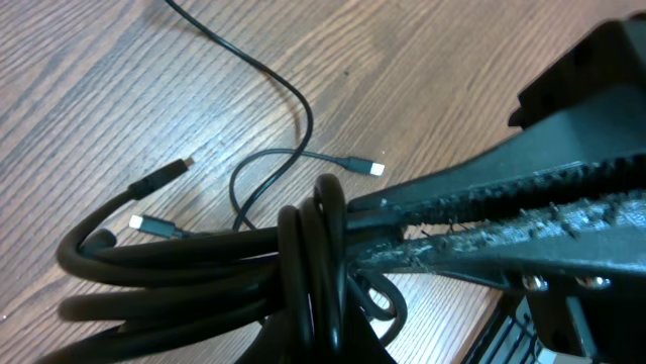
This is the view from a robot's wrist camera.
When the spot at pixel (75, 171) and the spot at pixel (440, 315) are compared by distance to the camera, the closer is the spot at pixel (75, 171).
Of the spot at pixel (75, 35) and the spot at pixel (502, 130), the more remote from the camera is the spot at pixel (502, 130).
